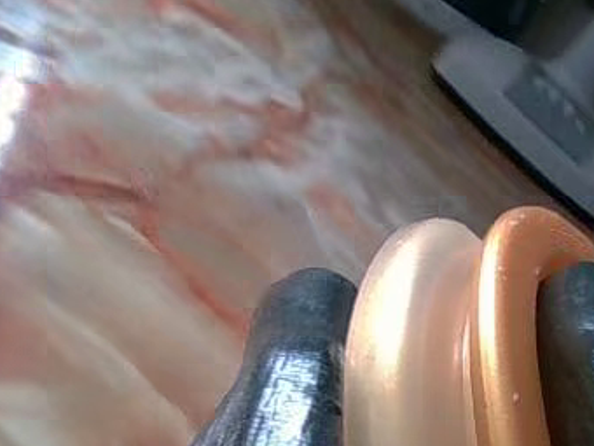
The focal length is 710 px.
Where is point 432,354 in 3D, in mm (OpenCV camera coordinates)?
(15, 15, 79)

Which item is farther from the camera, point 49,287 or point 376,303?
point 49,287

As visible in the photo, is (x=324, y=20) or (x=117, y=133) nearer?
(x=117, y=133)

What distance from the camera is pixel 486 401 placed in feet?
0.24

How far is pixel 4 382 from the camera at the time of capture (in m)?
0.19

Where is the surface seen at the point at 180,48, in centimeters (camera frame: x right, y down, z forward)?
(-5.9, -9.0, 38.8)

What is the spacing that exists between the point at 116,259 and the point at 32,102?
7.7 cm

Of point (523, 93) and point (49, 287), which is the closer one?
point (49, 287)

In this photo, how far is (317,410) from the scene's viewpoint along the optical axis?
6.8 centimetres

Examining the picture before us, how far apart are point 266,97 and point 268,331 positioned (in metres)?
0.33

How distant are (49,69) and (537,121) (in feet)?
1.50

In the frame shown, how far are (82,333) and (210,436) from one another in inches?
6.13

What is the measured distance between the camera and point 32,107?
278 mm

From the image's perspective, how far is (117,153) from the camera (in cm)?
28.9

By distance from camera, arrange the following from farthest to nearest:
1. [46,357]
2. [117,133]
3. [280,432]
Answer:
[117,133]
[46,357]
[280,432]

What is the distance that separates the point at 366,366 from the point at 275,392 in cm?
1.3

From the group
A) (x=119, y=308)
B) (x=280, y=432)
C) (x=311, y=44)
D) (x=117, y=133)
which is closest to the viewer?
(x=280, y=432)

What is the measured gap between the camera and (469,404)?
0.07 metres

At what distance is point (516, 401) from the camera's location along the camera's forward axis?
72mm

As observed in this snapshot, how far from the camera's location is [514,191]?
1.898ft

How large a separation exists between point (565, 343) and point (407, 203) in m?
0.34

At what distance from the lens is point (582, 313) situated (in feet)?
0.27

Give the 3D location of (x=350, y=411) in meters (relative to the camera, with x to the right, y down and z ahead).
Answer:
(0.006, 0.020, 0.074)
